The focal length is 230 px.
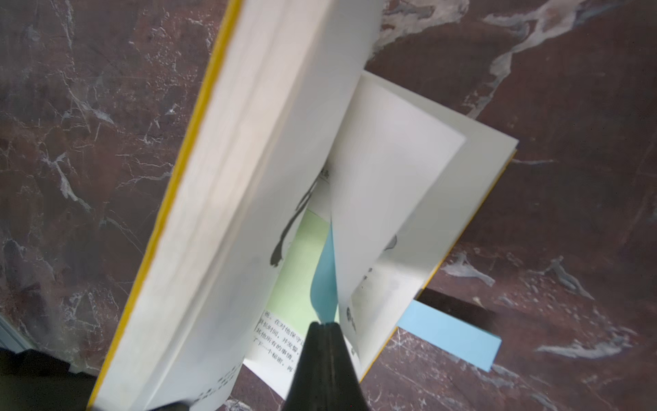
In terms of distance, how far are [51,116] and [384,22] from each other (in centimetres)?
40.0

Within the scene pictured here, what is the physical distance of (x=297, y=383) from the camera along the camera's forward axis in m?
0.065

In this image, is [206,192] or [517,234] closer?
[206,192]

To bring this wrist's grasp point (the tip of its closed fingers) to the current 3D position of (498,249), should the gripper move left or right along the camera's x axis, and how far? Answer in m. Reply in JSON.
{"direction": "right", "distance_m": 0.095}

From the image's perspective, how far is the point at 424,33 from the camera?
0.132 meters

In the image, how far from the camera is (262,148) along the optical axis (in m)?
0.052

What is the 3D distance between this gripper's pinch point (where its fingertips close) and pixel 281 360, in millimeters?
99

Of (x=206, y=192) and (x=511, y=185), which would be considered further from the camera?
(x=511, y=185)

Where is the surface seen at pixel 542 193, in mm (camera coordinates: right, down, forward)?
(112, -4, 118)

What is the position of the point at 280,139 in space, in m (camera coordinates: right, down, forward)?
(-0.010, -0.013, 0.053)

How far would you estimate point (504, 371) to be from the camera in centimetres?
13.0

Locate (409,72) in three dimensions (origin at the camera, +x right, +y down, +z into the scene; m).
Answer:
(0.051, -0.071, 0.136)

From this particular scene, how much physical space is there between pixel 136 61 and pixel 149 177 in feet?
0.343

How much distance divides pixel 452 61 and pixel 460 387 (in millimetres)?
177

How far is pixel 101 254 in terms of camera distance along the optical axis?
0.876ft

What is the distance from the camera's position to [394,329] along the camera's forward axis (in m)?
0.142

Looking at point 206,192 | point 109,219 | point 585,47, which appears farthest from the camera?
point 109,219

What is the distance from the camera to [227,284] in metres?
0.073

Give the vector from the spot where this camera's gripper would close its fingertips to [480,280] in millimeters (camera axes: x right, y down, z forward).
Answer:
(88, -9, 35)

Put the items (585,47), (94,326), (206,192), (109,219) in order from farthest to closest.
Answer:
(94,326) > (109,219) > (585,47) > (206,192)

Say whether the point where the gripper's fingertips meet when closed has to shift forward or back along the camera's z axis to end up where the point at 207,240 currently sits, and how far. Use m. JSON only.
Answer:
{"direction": "back", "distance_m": 0.035}

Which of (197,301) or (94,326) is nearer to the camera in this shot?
(197,301)

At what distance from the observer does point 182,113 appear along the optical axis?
204 mm

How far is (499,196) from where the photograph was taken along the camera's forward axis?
0.408 ft

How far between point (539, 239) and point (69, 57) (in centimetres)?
45.9

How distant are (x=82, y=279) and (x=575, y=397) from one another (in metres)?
0.460

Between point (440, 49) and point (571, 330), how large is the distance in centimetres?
15.4
